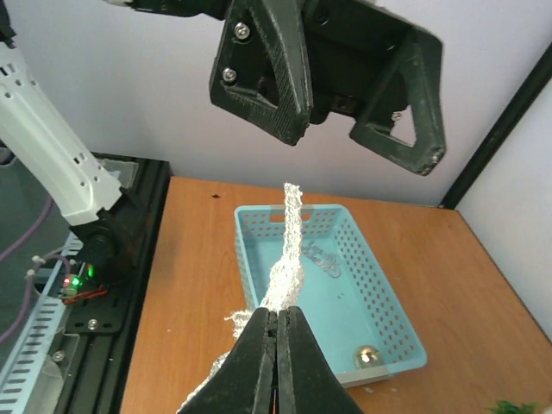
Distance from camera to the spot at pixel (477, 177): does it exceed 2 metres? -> no
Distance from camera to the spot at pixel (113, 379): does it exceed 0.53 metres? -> no
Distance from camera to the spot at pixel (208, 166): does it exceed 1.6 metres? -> no
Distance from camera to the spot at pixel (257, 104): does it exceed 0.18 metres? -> no
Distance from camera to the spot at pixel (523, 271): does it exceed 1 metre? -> no
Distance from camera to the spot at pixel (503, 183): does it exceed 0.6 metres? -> yes
